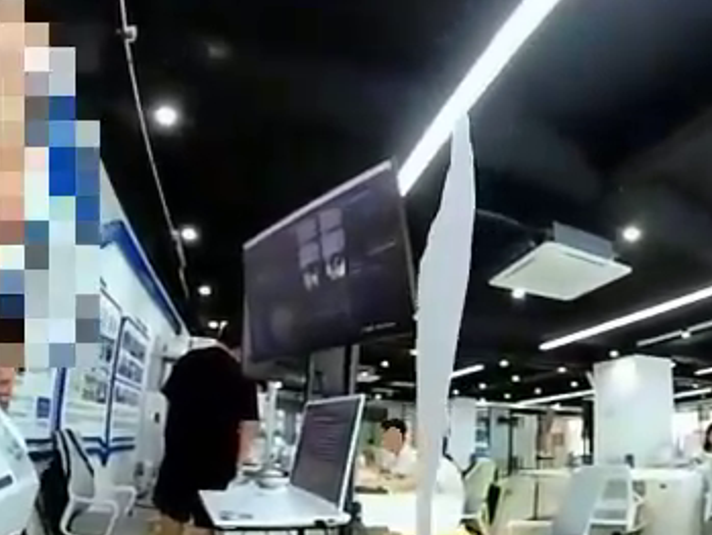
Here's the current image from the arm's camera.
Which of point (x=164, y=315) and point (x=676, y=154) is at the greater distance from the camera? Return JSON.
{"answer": "point (x=164, y=315)"}
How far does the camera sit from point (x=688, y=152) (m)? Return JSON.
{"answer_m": 2.17}
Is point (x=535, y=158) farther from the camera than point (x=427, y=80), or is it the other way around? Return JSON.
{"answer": "point (x=535, y=158)"}
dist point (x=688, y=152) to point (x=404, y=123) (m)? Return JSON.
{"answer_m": 1.90}
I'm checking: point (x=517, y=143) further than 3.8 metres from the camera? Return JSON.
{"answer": false}
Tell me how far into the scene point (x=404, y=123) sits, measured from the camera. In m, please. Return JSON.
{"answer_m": 2.61}
